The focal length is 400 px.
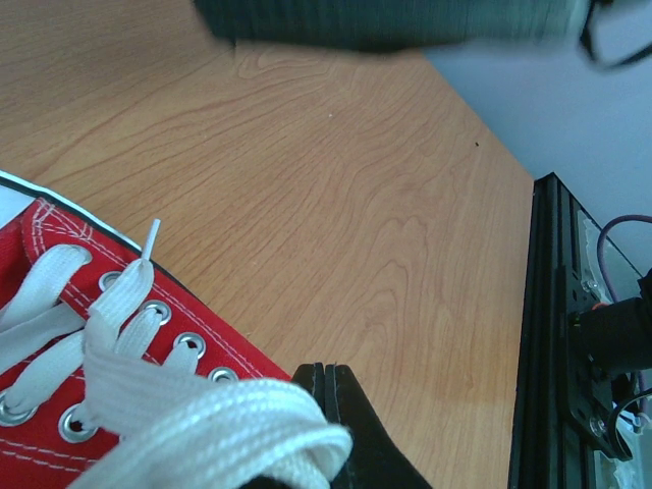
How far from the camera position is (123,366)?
0.290ft

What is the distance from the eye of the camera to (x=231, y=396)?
2.62 inches

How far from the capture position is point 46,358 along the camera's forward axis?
0.350ft

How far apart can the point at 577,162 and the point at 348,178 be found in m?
0.462

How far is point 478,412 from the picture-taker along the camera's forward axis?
0.274m

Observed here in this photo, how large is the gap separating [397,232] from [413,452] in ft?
0.509

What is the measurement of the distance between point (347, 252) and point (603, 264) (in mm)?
461

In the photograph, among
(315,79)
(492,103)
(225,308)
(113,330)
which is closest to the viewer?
(113,330)

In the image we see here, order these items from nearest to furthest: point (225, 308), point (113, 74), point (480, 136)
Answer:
point (225, 308)
point (113, 74)
point (480, 136)

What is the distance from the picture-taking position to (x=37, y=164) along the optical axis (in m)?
0.176

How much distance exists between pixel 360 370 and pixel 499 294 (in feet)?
0.636

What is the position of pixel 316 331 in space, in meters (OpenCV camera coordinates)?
(-0.003, 0.048, 0.225)

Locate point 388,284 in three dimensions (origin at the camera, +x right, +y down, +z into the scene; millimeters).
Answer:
(46, 27, 278)

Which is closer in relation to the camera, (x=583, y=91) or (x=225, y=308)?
(x=225, y=308)

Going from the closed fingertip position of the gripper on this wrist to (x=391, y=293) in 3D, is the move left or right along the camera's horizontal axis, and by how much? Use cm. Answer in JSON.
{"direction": "right", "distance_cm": 4.7}

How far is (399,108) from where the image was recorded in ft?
1.351

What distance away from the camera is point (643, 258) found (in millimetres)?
627

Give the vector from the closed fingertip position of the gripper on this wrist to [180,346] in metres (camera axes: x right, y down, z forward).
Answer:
(-0.045, -0.003, 0.029)

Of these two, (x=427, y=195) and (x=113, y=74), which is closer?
(x=113, y=74)

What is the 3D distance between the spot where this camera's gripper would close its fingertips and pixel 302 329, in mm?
126

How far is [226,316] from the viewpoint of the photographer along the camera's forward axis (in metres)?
0.197

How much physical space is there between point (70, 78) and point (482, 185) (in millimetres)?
394

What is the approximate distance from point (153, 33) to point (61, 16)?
0.051 m

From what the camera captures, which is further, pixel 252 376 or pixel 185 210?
pixel 185 210

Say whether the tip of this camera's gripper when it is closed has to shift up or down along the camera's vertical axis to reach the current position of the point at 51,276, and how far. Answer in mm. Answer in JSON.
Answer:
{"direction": "up", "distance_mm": 25}

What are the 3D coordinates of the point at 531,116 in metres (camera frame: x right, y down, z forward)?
(0.305, -0.190, 0.576)

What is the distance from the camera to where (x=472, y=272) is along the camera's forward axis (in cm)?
35.2
